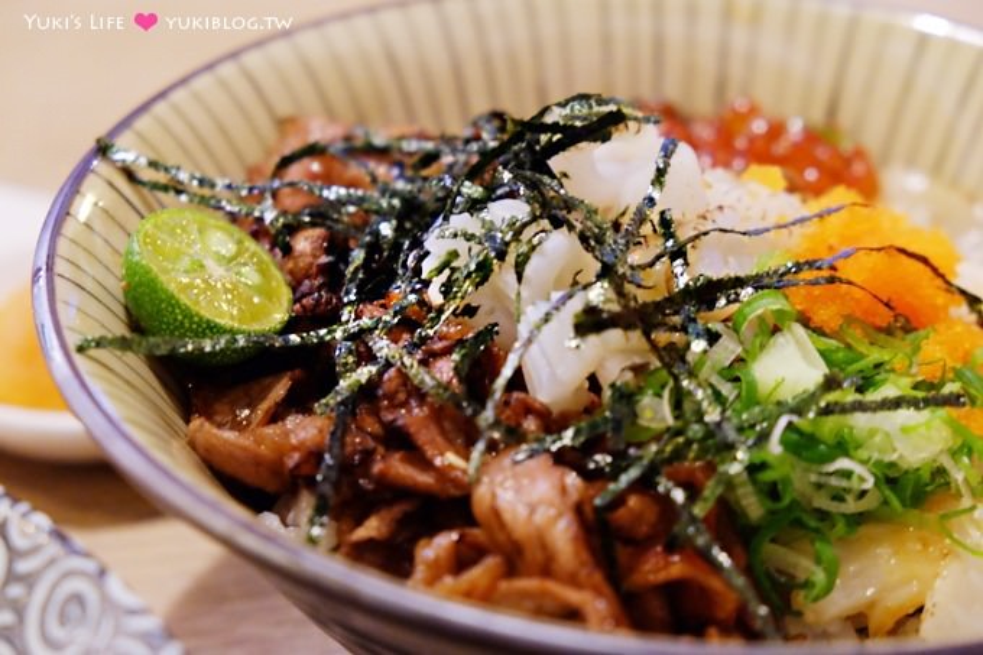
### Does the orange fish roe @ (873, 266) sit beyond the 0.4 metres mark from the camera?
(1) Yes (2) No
(2)

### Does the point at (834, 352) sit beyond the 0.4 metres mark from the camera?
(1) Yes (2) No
(2)

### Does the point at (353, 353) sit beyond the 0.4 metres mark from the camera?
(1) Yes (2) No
(2)

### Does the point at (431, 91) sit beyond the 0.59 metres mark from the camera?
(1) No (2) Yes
(1)

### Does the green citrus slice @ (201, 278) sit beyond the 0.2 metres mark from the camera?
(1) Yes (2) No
(1)

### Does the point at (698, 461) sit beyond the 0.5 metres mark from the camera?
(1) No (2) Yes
(1)

